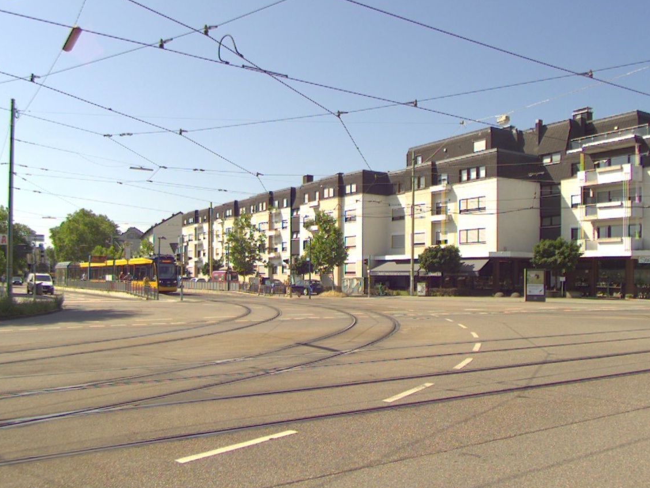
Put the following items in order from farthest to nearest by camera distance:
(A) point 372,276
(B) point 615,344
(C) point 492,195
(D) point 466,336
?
(A) point 372,276 > (C) point 492,195 > (D) point 466,336 > (B) point 615,344

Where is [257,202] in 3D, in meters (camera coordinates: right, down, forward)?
(-9.32, -5.46, 77.25)

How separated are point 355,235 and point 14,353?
51.9 meters

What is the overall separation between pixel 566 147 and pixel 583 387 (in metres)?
49.3

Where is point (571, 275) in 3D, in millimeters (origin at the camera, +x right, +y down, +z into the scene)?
(21449, 2747, 52429)

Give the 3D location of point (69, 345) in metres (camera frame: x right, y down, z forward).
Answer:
(-5.42, 2.06, 11.44)

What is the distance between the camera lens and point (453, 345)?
505 inches

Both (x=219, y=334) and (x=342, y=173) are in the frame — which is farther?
(x=342, y=173)

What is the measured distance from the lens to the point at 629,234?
47459 millimetres

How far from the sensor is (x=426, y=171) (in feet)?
189

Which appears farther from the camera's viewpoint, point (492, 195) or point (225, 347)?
point (492, 195)

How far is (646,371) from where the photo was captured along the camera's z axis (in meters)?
9.82

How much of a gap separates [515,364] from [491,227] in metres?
43.1

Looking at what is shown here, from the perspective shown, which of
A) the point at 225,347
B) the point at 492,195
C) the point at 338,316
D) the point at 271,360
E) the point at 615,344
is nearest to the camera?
the point at 271,360

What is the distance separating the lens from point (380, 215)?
206 ft

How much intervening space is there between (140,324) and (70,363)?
7.64 metres

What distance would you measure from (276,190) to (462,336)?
61.0 meters

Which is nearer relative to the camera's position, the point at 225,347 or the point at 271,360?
the point at 271,360

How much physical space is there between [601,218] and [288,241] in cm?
3516

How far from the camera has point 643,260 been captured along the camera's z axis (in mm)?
49395

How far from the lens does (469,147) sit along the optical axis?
5798cm

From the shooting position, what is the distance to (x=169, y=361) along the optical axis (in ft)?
32.1

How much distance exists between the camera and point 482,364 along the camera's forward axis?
10184mm
